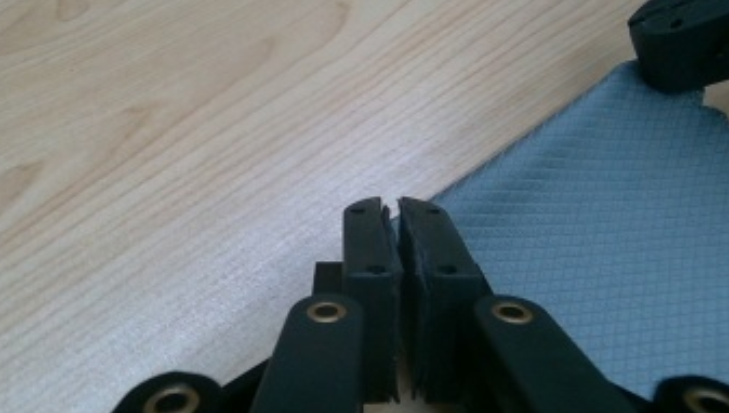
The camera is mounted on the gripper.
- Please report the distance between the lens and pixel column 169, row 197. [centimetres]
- 13.0 cm or so.
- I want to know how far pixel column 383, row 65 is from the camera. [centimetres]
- 16.3 cm or so.
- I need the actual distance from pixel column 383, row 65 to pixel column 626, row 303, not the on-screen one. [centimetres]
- Close to 10.4 cm.
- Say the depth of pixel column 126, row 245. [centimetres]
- 12.2 cm, roughly.
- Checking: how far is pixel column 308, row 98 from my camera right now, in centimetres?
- It's 15.3 cm away.
